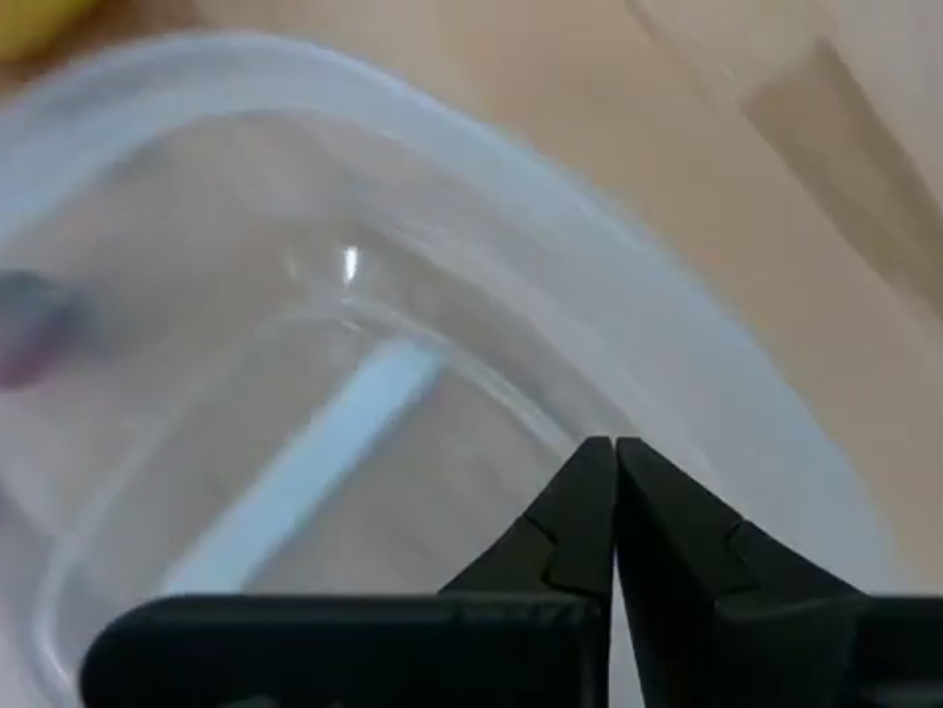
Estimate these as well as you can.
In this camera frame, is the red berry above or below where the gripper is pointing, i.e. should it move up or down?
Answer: Up.
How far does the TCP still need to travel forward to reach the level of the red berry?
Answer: 2.8 cm.
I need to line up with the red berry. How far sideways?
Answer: Left 12.6 cm.
